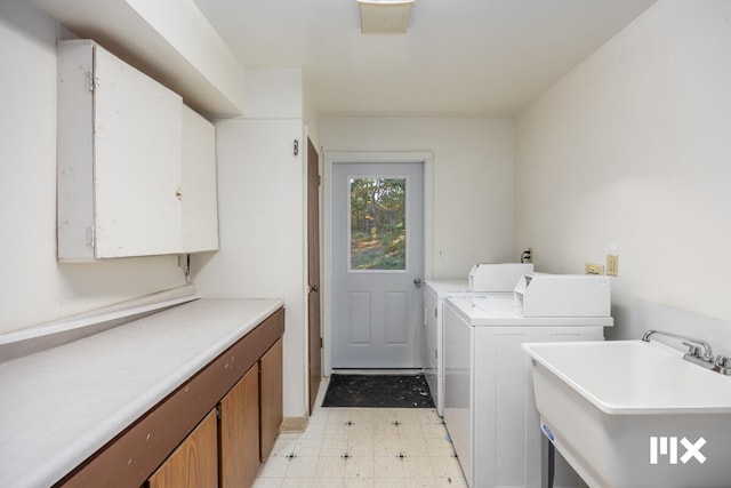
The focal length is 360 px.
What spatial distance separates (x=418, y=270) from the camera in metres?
3.38

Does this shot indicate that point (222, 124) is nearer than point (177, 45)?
No

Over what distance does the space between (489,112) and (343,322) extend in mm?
2321

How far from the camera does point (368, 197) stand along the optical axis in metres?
3.35

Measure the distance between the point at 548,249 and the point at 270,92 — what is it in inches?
88.3

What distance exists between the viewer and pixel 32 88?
1.25 m

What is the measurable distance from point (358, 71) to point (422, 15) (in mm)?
672

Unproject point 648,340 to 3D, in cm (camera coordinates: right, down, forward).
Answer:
(122, 42, 154)

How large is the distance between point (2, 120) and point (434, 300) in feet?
7.98

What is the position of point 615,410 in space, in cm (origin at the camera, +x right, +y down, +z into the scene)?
(71, 47, 101)

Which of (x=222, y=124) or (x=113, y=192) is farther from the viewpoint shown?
(x=222, y=124)

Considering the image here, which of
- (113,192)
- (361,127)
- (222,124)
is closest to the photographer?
(113,192)

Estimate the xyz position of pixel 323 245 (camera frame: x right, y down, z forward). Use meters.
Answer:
(-0.38, 0.01, 3.28)

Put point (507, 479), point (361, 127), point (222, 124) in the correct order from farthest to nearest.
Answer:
point (361, 127)
point (222, 124)
point (507, 479)

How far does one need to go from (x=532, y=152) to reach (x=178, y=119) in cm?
254

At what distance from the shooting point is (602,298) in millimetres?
1770

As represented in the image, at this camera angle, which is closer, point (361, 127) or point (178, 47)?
point (178, 47)

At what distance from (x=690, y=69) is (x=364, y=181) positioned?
2323 millimetres

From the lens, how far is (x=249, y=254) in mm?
2334

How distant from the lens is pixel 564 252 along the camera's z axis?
2.39m

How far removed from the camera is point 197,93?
1970 mm

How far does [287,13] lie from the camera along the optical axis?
1.71 metres

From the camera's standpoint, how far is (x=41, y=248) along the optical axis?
1.30m
